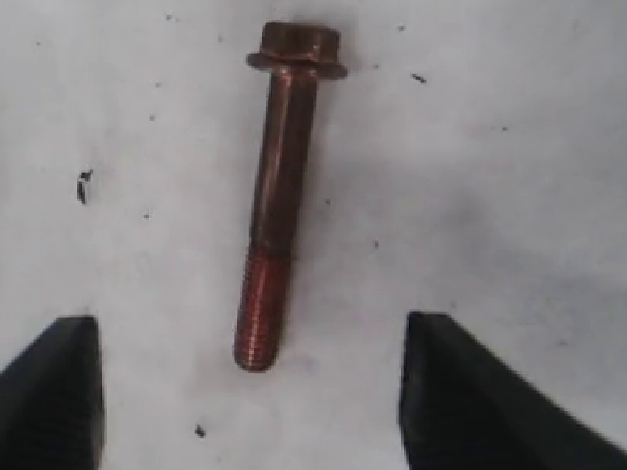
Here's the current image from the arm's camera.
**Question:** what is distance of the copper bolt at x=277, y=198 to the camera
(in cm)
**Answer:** 15.6 centimeters

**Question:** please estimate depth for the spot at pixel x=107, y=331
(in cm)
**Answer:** 18.1 centimeters

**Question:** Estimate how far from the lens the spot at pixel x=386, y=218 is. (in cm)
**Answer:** 15.9 centimeters

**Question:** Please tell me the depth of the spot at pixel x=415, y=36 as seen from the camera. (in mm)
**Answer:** 150 millimeters

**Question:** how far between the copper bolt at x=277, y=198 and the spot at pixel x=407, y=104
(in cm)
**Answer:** 3.2 centimeters

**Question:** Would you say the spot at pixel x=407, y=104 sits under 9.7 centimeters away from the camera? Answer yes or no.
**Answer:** no

